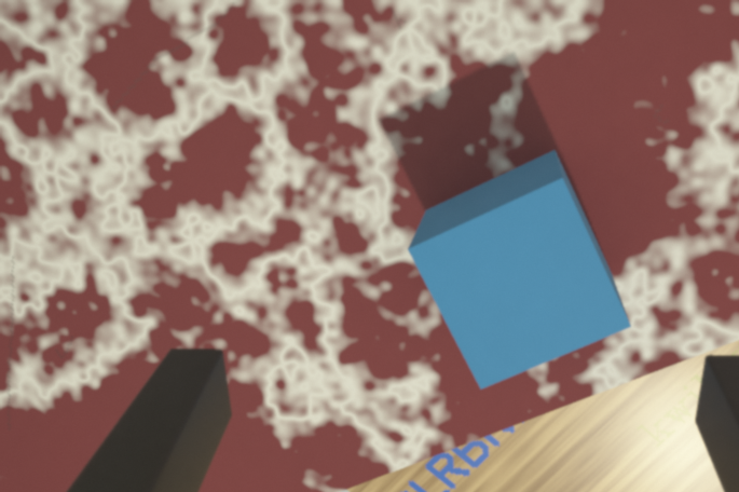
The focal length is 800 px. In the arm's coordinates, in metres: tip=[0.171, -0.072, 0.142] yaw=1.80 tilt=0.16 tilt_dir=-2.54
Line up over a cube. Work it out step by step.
Cube: at (517, 271)
Going straight down, the gripper lands at: (481, 262)
Offset right in the image ≈ 0.008 m
Offset up in the image ≈ -0.002 m
Image right, in the arm's axes = (cos(yaw), sin(yaw)) = (cos(1.80), sin(1.80)) = (-0.227, 0.974)
Image up, in the arm's axes = (-sin(yaw), cos(yaw)) = (-0.974, -0.227)
Move = offset right * image right + offset up * image up = 0.008 * (-0.227, 0.974) + (-0.002) * (-0.974, -0.227) = (0.000, 0.008) m
Target = tip + move = (0.171, -0.072) + (0.000, 0.008) = (0.171, -0.064) m
Length of the move = sqrt(0.000^2 + 0.008^2) = 0.008 m
Lined up already (within 0.02 m)? 0.008 < 0.02, so yes
